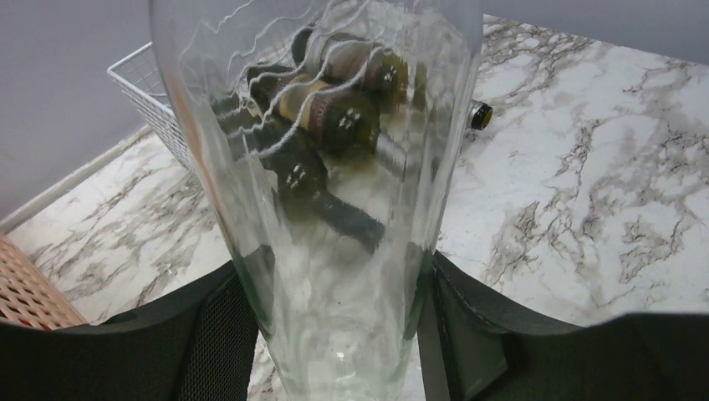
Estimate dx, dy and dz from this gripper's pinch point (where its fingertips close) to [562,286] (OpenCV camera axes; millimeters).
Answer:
(184, 52, 161)

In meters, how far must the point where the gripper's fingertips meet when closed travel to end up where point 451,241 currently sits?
0.227

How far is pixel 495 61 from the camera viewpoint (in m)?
0.502

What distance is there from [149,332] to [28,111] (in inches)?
22.19

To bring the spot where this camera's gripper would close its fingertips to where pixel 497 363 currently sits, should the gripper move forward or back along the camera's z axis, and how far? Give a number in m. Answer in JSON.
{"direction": "back", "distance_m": 0.091}

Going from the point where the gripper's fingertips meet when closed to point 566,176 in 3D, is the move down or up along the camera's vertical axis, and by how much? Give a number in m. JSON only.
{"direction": "up", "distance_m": 0.048}

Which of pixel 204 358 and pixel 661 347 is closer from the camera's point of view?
pixel 661 347

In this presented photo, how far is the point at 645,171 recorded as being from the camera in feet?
1.187

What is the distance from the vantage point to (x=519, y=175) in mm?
385

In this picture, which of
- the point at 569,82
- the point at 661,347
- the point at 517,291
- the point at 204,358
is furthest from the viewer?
the point at 569,82

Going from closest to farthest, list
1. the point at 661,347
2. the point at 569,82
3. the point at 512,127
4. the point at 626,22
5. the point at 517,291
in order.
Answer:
the point at 661,347 < the point at 517,291 < the point at 512,127 < the point at 569,82 < the point at 626,22

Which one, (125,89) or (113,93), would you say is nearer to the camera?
(125,89)

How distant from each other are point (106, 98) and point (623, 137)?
0.661 metres

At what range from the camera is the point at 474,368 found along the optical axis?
0.227 ft

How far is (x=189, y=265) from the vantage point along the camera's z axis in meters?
0.387

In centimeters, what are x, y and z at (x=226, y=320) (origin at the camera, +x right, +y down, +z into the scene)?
(-3.2, 2.8, 8.9)

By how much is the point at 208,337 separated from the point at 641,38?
0.650 m

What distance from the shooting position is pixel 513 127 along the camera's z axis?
1.398 feet

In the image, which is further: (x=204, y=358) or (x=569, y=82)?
(x=569, y=82)

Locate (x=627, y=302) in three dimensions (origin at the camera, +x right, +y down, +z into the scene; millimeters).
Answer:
(222, 80, 294)

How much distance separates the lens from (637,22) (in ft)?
1.603

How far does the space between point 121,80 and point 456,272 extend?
37.1 centimetres

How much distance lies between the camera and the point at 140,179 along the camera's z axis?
48.0 centimetres

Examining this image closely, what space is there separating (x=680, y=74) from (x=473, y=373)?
0.549m

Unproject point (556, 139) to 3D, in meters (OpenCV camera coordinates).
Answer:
(0.224, -0.074, 0.405)

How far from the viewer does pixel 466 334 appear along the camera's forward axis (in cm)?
7.3

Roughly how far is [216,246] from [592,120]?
0.447 m
